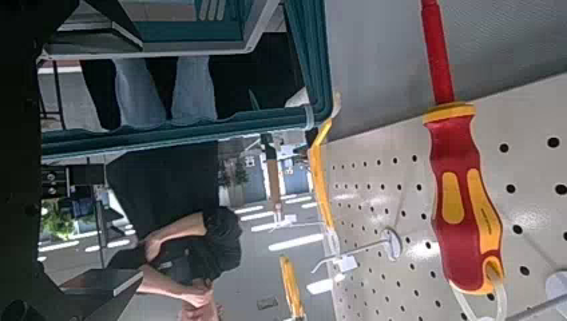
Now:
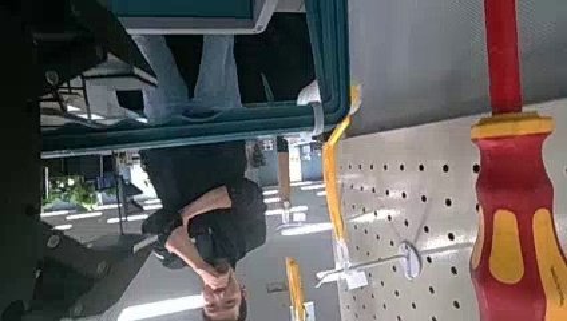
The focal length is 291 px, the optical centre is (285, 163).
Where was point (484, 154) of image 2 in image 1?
[432, 134]
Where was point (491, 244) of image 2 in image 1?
[442, 198]
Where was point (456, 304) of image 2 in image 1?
[433, 274]
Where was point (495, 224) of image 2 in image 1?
[443, 183]
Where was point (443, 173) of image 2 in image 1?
[413, 162]
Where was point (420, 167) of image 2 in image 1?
[394, 160]
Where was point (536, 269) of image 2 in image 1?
[472, 211]
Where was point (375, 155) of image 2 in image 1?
[355, 155]
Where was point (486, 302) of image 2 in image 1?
[442, 242]
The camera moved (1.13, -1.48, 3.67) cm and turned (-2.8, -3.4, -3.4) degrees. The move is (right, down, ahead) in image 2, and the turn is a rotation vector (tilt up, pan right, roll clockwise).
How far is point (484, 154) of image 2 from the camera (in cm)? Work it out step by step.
Same point in image 1: (432, 134)
Lens distortion: small
Without the rotation = (432, 134) rotated by (2.8, 3.4, 3.4) degrees = (457, 128)
Shift in x = 457 - 484 = -27 px
Pixels from centre = 457 - 285 = 172 px
Depth = (focal length × move right - pixels from centre × move ahead) / shift = (291 × 1.13 - 172 × 3.67) / (-27) = (328.83 - 631.24) / (-27) = -302.41 / (-27) = 11.2 cm
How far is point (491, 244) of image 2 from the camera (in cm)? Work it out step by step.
Same point in image 1: (442, 198)
Lens distortion: small
Without the rotation = (442, 198) rotated by (2.8, 3.4, 3.4) degrees = (462, 195)
Shift in y = 195 - 244 = -49 px
Pixels from centre = 195 - 163 = 32 px
Depth = (focal length × move down - pixels from centre × move ahead) / shift = (291 × (-1.48) - 32 × 3.67) / (-49) = (-430.68 - 117.44) / (-49) = -548.12 / (-49) = 11.2 cm
